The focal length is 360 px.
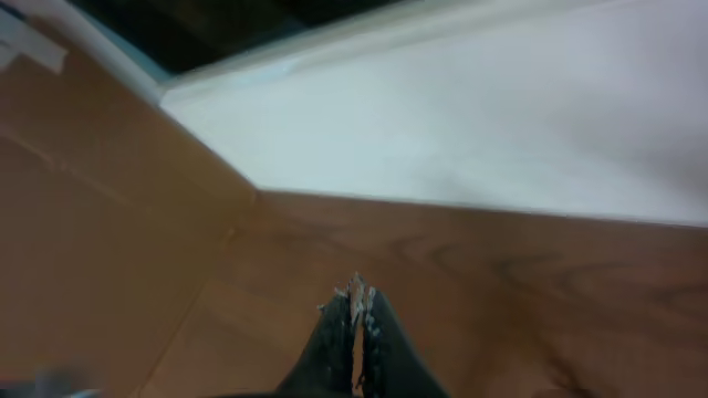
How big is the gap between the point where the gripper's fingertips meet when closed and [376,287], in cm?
59.6

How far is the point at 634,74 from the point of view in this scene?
0.338 m

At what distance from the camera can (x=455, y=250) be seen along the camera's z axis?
2.065 ft

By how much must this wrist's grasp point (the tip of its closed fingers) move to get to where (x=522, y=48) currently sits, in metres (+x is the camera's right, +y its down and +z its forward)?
(0.174, -0.185, 0.264)

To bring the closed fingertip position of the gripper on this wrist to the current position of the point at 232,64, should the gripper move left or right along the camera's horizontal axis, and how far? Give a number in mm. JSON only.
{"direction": "left", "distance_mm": 212}

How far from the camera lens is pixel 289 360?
2.254ft

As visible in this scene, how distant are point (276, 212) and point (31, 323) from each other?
1.797 ft

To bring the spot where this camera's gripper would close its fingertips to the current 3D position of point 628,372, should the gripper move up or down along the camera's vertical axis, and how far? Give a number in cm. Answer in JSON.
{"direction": "down", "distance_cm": 17.3}

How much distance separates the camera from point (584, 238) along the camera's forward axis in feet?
1.731

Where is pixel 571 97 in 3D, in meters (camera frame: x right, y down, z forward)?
(0.239, -0.108, 0.386)

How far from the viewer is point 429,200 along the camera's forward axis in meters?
0.718

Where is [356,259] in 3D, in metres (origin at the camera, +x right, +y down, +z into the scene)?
(0.012, 0.127, 0.737)

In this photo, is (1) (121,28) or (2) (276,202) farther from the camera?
(2) (276,202)

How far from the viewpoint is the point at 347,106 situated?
1.832ft

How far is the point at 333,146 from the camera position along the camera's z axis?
0.683m

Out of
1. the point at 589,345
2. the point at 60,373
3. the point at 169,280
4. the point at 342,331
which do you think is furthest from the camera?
the point at 169,280

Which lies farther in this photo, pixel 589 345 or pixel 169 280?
pixel 169 280

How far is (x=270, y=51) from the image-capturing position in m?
0.578

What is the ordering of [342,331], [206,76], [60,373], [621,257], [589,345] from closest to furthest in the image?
[342,331], [589,345], [621,257], [206,76], [60,373]

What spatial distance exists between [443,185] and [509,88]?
260mm

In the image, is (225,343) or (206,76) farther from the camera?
(225,343)

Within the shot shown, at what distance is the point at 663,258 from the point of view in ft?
1.525

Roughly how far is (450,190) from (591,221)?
22.0cm

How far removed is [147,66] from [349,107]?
0.539 metres

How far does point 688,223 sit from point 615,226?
0.078m

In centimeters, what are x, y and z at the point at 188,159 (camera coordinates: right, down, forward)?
(-41.6, -9.6, 91.7)

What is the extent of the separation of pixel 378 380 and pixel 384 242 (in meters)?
0.667
